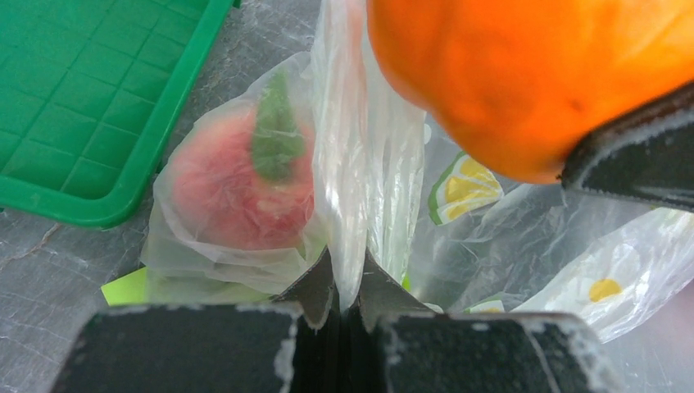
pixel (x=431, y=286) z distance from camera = 28.0 cm
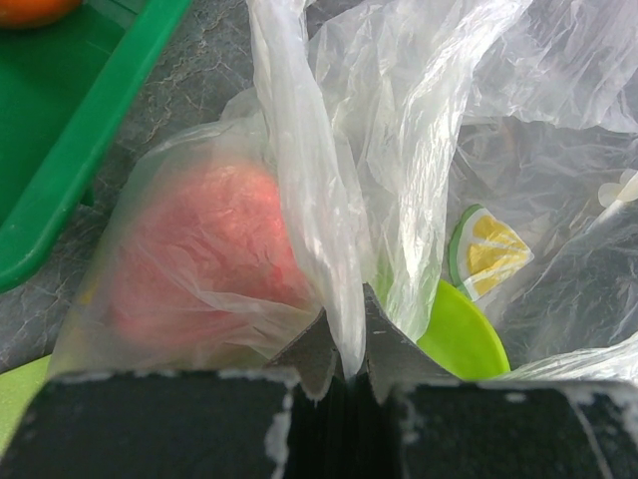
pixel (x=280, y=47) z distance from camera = 11.5 cm
